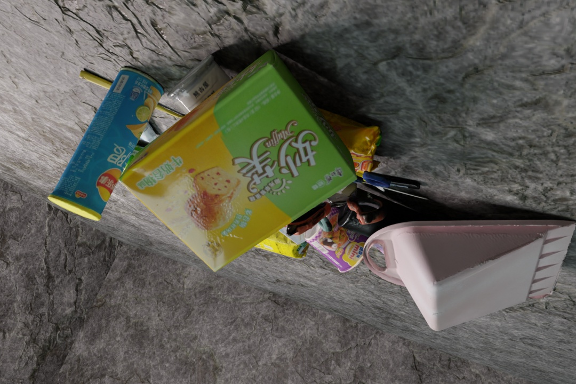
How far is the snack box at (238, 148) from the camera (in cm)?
54.4
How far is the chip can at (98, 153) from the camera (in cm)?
68.7
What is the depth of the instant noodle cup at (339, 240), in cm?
93.1
